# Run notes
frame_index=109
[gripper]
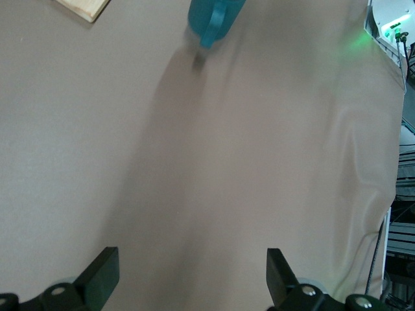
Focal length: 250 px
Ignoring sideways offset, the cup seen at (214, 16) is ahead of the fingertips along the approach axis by 24.3 cm.
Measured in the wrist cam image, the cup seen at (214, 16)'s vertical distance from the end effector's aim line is 26.0 cm up.
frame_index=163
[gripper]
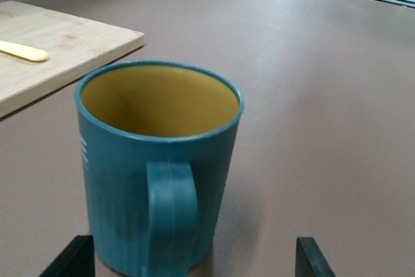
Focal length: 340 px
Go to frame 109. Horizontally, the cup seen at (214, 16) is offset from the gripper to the right.
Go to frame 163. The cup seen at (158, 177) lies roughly 5.2 cm from the fingertips.
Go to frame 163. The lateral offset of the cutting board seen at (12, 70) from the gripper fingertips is 19.1 cm to the left.
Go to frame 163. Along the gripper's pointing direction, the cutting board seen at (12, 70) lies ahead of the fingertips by 17.6 cm.
